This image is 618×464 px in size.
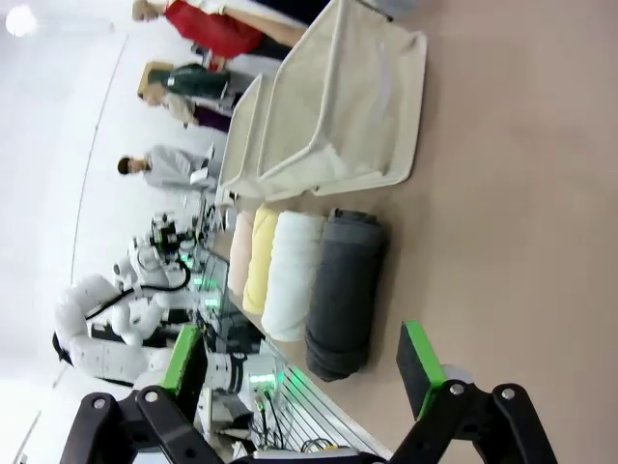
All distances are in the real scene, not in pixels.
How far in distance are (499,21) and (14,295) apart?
214.87 inches

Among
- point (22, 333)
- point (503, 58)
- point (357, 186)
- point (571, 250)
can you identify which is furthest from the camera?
point (22, 333)

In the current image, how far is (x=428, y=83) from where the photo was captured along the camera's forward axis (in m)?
0.398

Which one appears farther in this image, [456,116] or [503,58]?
[456,116]

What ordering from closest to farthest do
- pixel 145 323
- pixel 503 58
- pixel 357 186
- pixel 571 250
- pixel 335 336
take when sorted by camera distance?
pixel 571 250 < pixel 503 58 < pixel 335 336 < pixel 357 186 < pixel 145 323

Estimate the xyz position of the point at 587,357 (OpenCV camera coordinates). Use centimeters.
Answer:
(19.8, 8.5, 18.4)

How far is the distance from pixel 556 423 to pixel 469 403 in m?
0.190

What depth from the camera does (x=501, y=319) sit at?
26.4 cm

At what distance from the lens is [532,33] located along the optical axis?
252 mm

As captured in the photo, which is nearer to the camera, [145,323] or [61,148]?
[145,323]

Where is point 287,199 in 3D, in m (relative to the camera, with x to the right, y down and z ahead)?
(-0.054, -0.090, 0.799)

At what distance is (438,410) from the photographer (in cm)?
9.0

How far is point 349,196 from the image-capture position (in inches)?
21.33

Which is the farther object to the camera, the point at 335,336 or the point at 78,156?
the point at 78,156

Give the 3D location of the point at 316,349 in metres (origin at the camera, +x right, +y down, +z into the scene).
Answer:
(0.006, 0.131, 0.404)

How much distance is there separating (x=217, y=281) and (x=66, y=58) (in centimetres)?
420.4

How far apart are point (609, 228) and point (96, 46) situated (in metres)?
5.569

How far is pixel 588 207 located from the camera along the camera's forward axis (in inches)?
8.02

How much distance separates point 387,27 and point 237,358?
37.83 inches

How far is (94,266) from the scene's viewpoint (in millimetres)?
4107

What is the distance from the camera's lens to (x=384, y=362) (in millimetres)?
395

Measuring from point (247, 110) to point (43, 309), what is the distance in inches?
185.11

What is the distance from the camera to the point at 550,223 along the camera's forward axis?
0.234m
